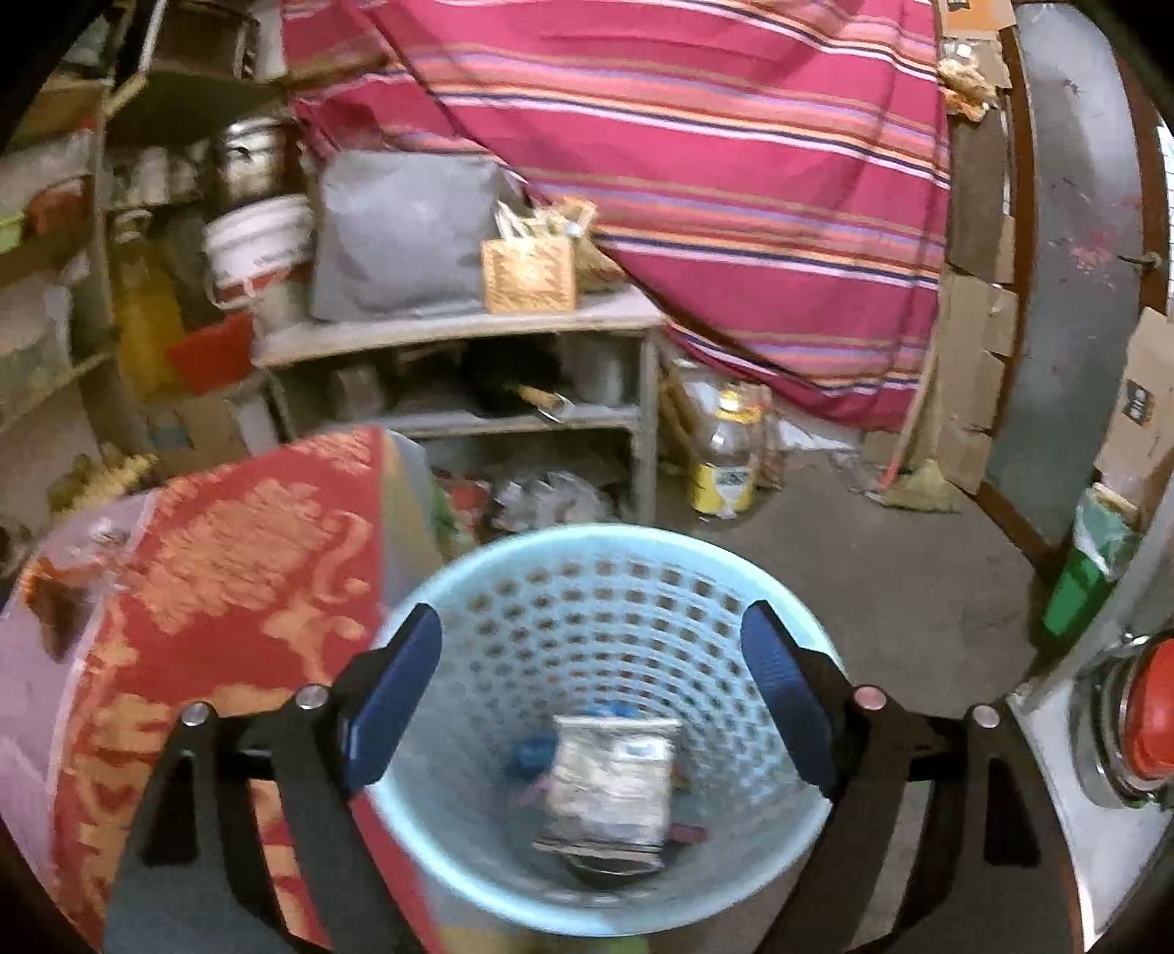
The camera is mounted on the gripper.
What is the true length of the plastic bottle near (723,478), not its size in pixels (inches)? Use a full sentence. -> Tip to tip, the plastic bottle near (723,478) measures about 12.3 in.
Of the red basket near (213,356) and the plastic bottle near (723,478), which one is farther from the camera? Use a full sentence. -> Given the plastic bottle near (723,478) and the red basket near (213,356), the farther one from the lens is the plastic bottle.
Length of the straight line joining the white bucket near (258,249) and the red basket near (213,356) (inches)? Use a full sentence. -> The actual distance between the white bucket near (258,249) and the red basket near (213,356) is close to 11.1 in.
What is the distance between the camera and the white bucket near (258,249) (inches)? Use a full sentence. -> The depth of the white bucket near (258,249) is 28.0 in.
